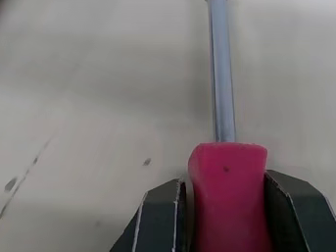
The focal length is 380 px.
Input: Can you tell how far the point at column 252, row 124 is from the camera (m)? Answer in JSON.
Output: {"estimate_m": 0.12}
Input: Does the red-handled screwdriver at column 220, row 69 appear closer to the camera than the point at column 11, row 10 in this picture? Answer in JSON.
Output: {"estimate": true}
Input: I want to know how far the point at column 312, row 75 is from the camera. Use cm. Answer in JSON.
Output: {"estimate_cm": 12}
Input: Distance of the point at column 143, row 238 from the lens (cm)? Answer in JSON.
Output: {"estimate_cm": 7}
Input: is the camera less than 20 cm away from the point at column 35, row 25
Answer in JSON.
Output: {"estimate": true}
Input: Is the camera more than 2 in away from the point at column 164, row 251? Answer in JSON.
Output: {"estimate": true}
